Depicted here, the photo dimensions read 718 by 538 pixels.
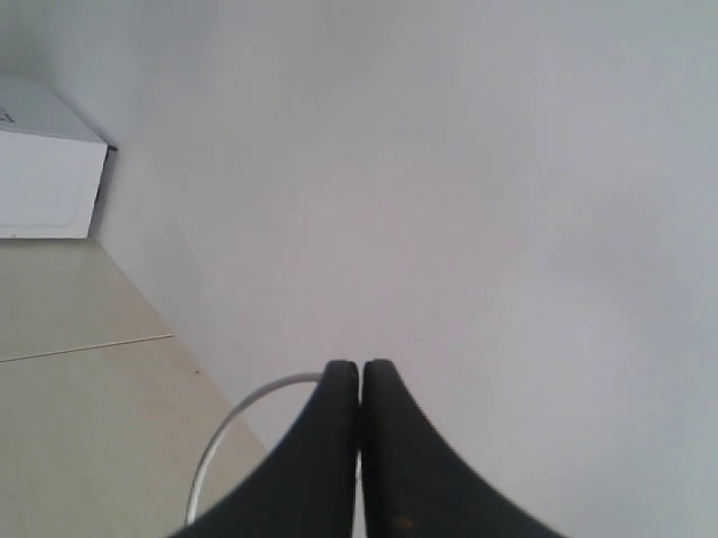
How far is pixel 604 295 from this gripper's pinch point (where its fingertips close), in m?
0.511

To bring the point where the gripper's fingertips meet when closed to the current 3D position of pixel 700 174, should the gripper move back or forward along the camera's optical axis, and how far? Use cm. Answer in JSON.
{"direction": "forward", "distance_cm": 38.7}

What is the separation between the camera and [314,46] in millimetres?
824

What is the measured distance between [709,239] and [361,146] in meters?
0.432

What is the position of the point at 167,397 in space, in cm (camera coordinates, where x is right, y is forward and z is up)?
(-32.7, 96.3, -26.0)

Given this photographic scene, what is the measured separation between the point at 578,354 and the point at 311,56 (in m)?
0.555

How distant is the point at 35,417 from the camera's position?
0.828 meters

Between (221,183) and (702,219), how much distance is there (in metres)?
0.750

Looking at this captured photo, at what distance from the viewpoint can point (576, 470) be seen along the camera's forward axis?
592 millimetres

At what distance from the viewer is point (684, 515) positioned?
52.4 cm

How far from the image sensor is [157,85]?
1129 millimetres

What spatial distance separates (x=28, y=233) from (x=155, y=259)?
30.3 centimetres

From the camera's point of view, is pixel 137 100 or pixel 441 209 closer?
pixel 441 209

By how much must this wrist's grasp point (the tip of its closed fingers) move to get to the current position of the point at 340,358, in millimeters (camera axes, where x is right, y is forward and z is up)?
(-26, 696, -130)

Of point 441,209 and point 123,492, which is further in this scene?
point 123,492

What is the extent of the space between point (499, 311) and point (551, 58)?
0.282 meters

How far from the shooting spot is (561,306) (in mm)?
595

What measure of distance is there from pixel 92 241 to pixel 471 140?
1016 mm

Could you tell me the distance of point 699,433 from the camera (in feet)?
1.690

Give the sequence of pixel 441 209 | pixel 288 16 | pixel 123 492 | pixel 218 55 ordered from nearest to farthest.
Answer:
pixel 441 209, pixel 123 492, pixel 288 16, pixel 218 55

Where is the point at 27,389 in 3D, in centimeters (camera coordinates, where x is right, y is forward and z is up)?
(-51.2, 86.8, -22.1)

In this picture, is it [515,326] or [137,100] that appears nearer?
[515,326]

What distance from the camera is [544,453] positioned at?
2.014 feet

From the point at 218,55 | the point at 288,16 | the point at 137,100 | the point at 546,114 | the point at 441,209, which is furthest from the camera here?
the point at 137,100

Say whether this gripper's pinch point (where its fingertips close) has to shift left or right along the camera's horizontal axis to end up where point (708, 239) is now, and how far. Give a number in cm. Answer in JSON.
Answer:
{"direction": "right", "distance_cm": 31.6}

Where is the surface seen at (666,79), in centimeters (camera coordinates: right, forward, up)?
(28.9, 52.1, 15.7)

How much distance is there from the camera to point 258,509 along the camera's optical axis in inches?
2.59
